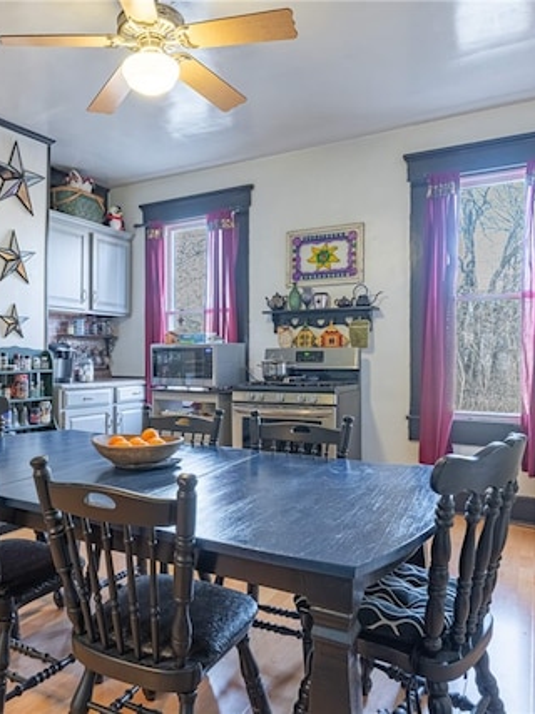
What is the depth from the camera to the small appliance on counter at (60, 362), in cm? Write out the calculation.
Edges: (60, 342), (63, 383)
True size across the line of sight ≈ 35.9 cm
Apparent size = √((63 − 60)² + (383 − 342)²) = 41 px
Focal length ≈ 560 px
Depth = focal length × true size / apparent size = 560 × 35.9 / 41 = 490.3 cm
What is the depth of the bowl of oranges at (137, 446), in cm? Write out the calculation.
Edges: (98, 453), (182, 441)
True size across the line of sight ≈ 28.8 cm
Apparent size = √((182 − 98)² + (453 − 441)²) = 85 px
Depth = focal length × true size / apparent size = 560 × 28.8 / 85 = 189.7 cm
